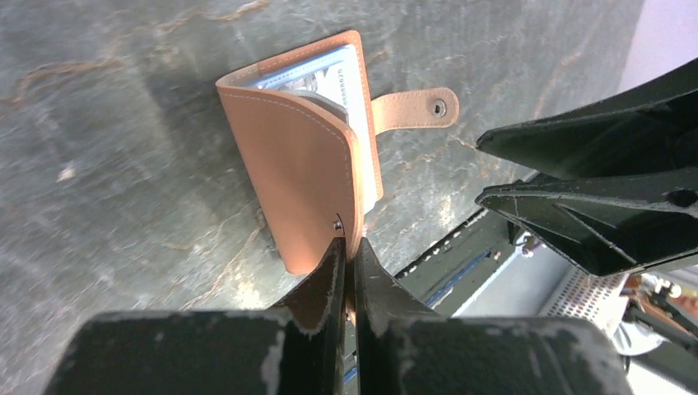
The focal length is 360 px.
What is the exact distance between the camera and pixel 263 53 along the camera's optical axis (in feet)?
0.501

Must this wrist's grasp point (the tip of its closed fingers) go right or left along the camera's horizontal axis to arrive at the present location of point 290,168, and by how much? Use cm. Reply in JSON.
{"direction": "left", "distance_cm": 2.3}

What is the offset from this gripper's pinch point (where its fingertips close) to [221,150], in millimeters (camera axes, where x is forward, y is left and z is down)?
(5, 56, -40)

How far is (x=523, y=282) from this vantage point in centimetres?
57.8

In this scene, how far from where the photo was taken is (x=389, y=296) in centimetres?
8.4

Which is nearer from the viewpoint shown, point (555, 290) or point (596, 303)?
point (596, 303)

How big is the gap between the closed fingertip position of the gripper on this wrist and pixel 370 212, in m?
0.094

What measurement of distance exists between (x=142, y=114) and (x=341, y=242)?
0.283 feet

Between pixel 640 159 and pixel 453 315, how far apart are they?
0.266 m

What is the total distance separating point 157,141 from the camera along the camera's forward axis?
5.35 inches

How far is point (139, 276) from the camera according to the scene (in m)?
0.149

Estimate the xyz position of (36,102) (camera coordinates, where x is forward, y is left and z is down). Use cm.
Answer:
(10.9, 9.8, -3.0)

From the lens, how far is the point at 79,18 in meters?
0.109

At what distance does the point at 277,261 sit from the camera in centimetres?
19.9

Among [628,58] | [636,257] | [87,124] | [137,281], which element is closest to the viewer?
[87,124]

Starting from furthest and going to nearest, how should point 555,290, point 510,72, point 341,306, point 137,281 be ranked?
point 555,290 > point 510,72 > point 137,281 > point 341,306

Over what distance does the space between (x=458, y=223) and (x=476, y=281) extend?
11.5cm

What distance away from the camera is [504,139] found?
19.9cm

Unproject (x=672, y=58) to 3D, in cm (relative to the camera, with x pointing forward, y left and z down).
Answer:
(55.2, -49.8, -21.9)

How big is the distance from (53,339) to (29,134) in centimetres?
7.9

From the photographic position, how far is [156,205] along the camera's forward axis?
14.4 cm

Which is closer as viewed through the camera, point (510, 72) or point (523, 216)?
point (523, 216)

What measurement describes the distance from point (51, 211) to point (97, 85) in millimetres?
46

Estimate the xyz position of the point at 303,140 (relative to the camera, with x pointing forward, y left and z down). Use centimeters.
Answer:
(12.6, 1.8, -2.1)

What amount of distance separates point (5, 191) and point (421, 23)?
20.9 cm

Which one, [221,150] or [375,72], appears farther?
[375,72]

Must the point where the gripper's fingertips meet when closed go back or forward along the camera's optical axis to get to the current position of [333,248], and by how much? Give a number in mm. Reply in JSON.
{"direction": "back", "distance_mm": 25}
